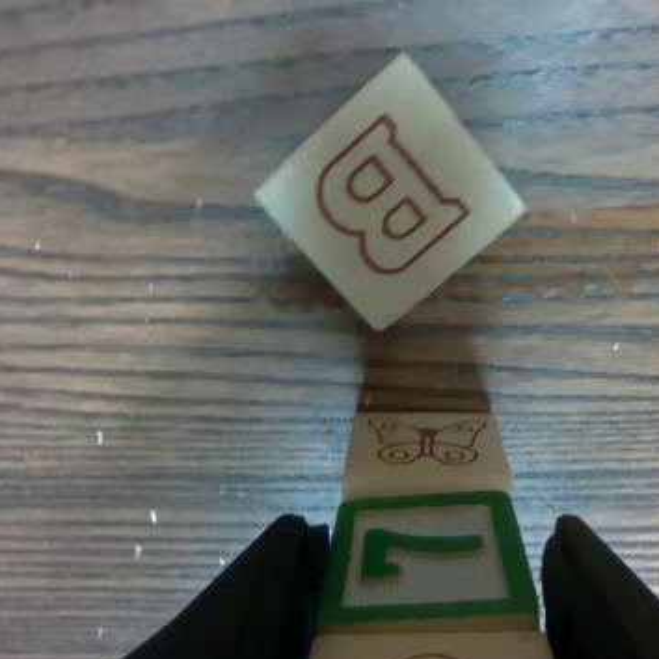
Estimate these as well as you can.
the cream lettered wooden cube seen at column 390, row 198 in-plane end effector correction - left: 0.3 centimeters / up: 5.1 centimeters
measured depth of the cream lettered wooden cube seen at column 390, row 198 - 9.0 centimeters
